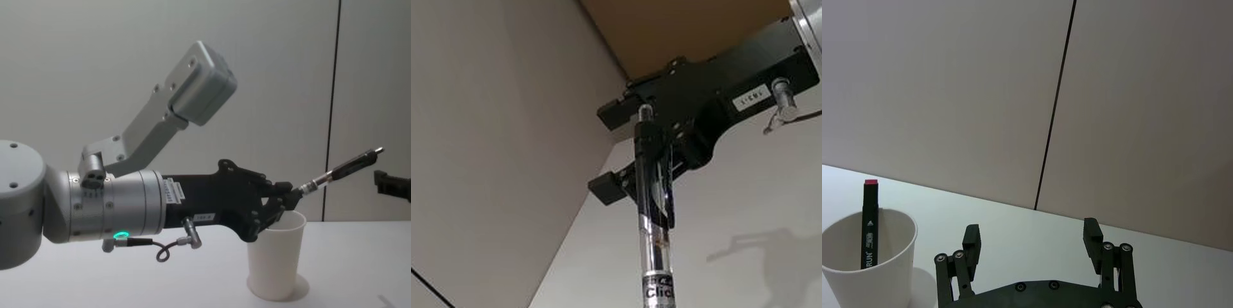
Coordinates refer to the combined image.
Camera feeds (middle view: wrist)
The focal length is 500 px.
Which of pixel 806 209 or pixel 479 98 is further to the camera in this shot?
pixel 479 98

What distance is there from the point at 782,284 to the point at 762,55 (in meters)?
0.232

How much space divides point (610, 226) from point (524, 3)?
36.1 centimetres

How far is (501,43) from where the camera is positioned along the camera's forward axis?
0.697 meters

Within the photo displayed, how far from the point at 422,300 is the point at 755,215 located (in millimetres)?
357

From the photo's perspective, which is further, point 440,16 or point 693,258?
point 440,16

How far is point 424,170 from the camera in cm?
54.7

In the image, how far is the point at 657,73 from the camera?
1.118ft

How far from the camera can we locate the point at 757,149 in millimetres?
636

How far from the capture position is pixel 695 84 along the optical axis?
1.004 feet

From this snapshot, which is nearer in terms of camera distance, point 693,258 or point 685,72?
point 685,72

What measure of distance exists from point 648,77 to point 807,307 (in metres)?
0.229

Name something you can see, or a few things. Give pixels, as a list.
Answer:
- pen [655,224]

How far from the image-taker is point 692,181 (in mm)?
651

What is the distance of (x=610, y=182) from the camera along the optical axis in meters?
0.296

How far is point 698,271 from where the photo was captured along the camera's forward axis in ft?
1.633

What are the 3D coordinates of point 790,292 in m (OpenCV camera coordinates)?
(0.150, 0.119, 0.415)

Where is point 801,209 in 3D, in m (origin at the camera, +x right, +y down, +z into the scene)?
(0.189, 0.057, 0.496)
